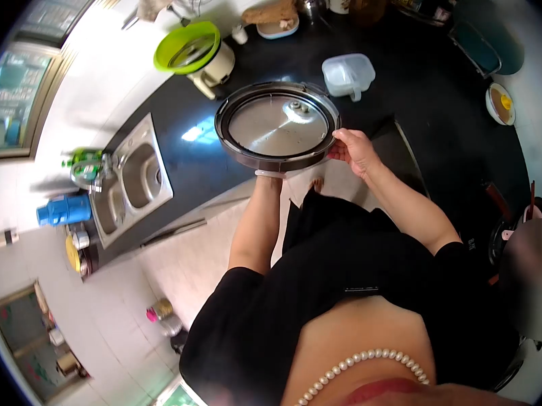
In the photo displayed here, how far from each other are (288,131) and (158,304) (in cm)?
198.4

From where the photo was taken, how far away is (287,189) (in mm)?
1312

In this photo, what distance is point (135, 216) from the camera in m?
0.77

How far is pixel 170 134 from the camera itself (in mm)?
689

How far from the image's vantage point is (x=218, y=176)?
2.130ft

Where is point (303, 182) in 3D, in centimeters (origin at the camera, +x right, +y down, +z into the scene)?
(20.3, -13.0, 129.4)

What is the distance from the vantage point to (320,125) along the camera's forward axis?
1.426ft

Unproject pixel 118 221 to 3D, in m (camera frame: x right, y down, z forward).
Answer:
(-0.906, 0.105, 0.984)

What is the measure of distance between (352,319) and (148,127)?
924 mm

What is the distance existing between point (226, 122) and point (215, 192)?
30.0 centimetres

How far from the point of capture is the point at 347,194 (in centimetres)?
123.5

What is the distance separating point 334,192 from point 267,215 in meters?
0.93

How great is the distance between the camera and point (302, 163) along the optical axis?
0.39 metres

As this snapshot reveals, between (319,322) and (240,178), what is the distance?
0.52 m

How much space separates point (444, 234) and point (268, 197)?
341mm

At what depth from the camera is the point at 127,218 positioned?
79.7 cm

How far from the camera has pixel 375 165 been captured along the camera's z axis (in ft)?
1.08

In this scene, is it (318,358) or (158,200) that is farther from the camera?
(158,200)

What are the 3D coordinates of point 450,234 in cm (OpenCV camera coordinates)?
(28.7, 4.9, 23.8)
